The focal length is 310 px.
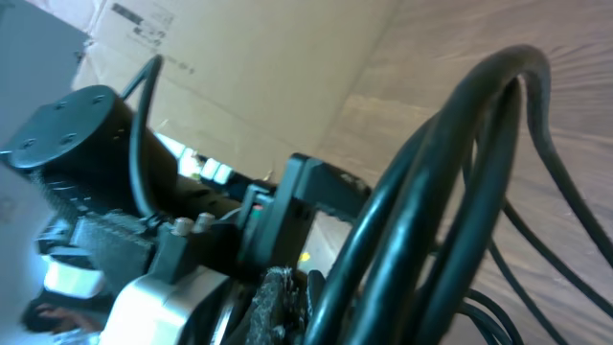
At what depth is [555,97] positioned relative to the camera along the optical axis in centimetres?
41.0

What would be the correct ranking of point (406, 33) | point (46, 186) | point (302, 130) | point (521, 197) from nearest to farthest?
point (46, 186)
point (521, 197)
point (406, 33)
point (302, 130)

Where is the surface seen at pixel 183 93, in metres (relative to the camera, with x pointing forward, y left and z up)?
(0.869, 0.338, 0.217)

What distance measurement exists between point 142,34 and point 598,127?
0.939m

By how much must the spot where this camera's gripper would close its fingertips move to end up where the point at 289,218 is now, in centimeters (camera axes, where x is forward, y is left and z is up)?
(5.8, 0.7, 1.2)

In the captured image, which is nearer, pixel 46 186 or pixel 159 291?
pixel 159 291

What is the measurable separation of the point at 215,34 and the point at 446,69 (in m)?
0.597

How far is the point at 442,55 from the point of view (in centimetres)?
65.5

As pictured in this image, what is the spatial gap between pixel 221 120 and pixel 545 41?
2.477 feet

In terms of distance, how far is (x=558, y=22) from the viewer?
45.3cm

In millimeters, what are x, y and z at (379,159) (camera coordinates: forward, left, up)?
(690, -168, 25)

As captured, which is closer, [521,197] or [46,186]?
[46,186]

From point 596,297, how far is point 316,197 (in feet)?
1.087

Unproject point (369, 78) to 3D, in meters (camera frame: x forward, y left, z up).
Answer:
(0.906, -0.191, 0.271)

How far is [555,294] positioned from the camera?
0.322 meters

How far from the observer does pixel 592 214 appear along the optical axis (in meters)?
0.315

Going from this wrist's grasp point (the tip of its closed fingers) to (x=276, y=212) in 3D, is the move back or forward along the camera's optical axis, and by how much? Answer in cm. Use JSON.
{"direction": "forward", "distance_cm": 5.6}

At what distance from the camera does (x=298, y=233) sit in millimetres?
163

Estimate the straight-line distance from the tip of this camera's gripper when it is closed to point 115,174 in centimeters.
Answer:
11.9

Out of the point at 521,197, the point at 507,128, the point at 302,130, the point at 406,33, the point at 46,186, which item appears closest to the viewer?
the point at 507,128

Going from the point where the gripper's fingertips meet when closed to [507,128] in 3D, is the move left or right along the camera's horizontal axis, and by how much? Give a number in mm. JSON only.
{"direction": "right", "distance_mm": 42}

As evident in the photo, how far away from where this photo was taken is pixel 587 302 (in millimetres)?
298

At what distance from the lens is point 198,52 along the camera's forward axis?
0.847 metres

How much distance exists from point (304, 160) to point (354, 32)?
91.2 cm

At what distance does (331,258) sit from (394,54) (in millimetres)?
561

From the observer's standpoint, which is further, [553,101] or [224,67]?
[224,67]

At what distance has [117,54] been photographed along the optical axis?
810mm
